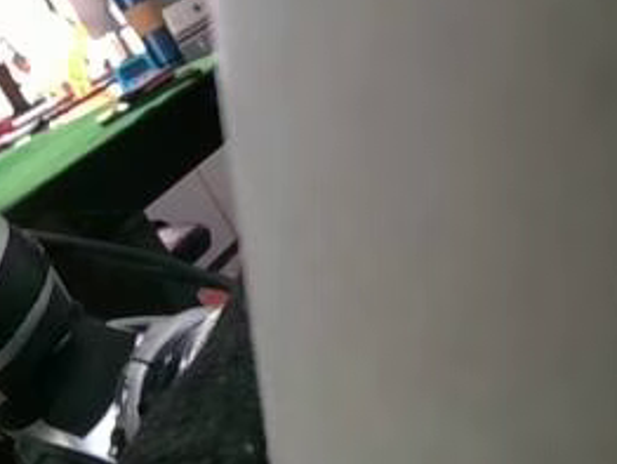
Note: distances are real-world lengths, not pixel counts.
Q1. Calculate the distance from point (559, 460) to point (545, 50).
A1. 20 mm

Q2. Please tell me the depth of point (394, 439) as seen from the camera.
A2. 51 mm

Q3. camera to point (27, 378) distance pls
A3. 382 mm

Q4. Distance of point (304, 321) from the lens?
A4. 53 mm

